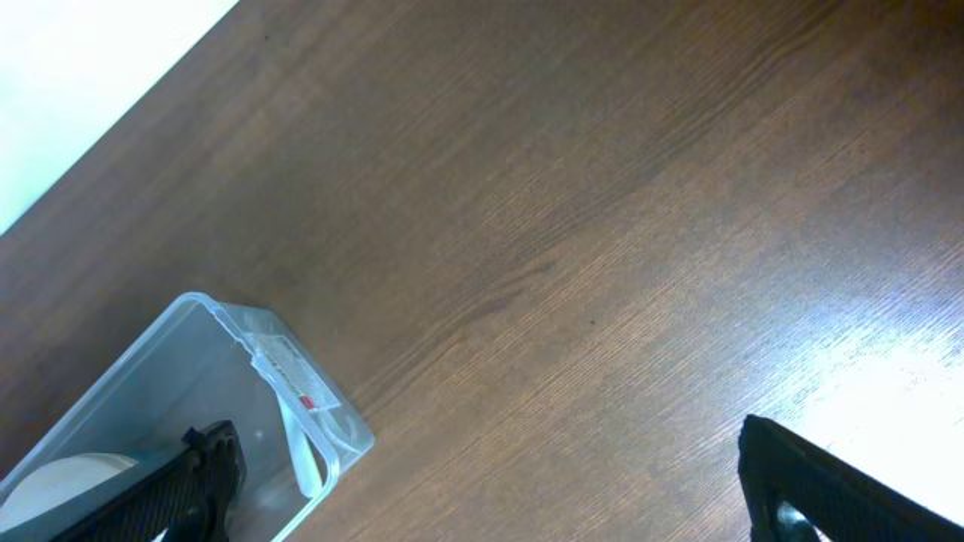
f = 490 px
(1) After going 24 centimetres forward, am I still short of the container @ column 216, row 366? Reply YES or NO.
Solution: YES
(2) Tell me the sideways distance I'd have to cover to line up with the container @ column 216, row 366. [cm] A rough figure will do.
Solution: For the container @ column 216, row 366: 25 centimetres to the left.
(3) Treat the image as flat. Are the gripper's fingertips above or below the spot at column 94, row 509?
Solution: The gripper's fingertips appear above the spot at column 94, row 509 in the image.
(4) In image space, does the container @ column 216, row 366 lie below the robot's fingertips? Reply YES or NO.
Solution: NO.
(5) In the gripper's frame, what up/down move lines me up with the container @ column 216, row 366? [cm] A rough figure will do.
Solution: The TCP, moving up or down in the tool frame to center on the container @ column 216, row 366, needs to go 20 centimetres down.
